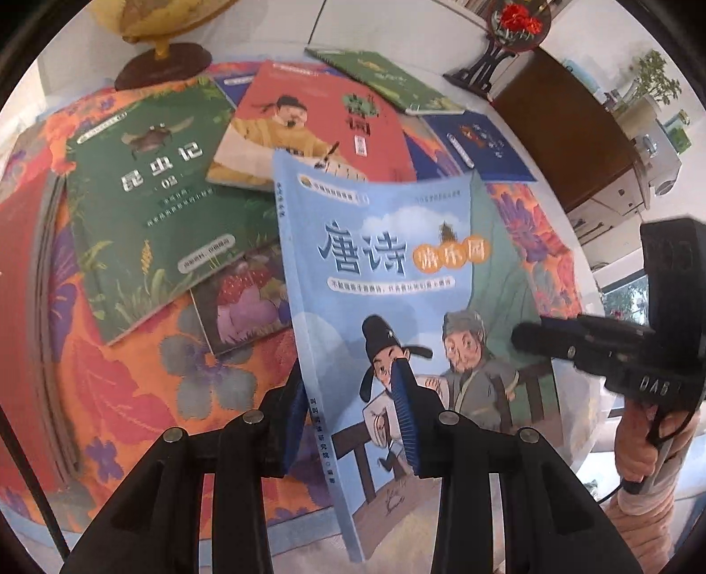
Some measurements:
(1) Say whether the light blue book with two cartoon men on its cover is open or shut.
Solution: The light blue book is shut, with its front cover showing.
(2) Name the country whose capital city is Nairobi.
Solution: Nairobi is the capital of Kenya.
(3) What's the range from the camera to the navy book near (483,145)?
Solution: 33.6 cm
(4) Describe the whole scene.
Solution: Several colourful books with Chinese titles lie on a table covered by an orange floral cloth, with a light blue one in front. Black gripper jaws reach in from the bottom, and a hand at the right holds another black gripper by the blue book's edge. A globe's base, red flowers and a wooden cabinet can be seen in the background.
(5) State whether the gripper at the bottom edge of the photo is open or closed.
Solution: Open, with its jaws apart.
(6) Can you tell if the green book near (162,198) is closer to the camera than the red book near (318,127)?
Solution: yes
